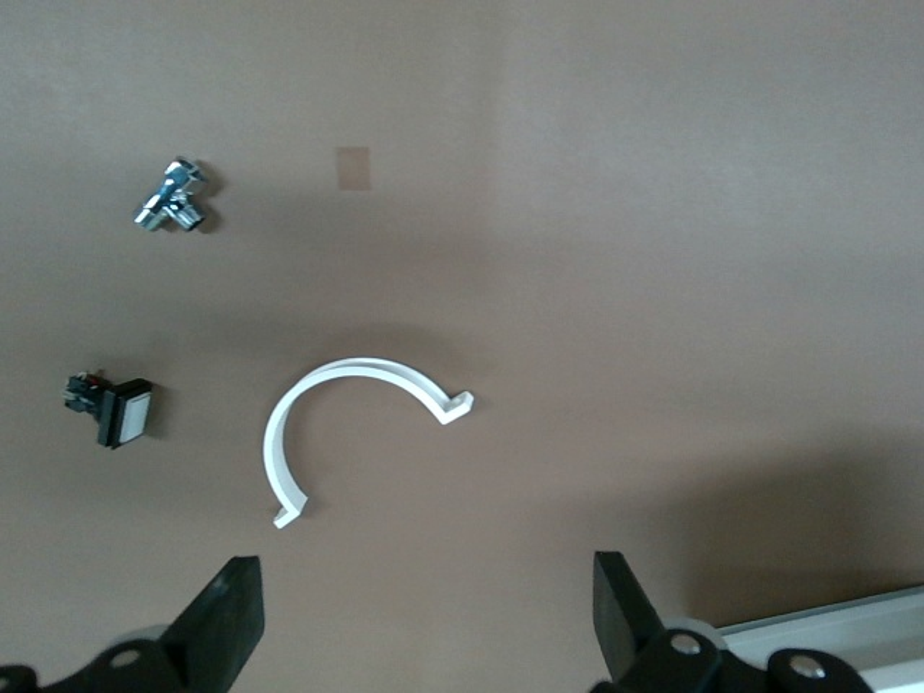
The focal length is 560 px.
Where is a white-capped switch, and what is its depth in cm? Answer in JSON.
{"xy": [114, 409], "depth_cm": 42.5}
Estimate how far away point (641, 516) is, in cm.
47.7
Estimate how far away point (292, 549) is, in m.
0.498
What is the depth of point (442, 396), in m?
0.440
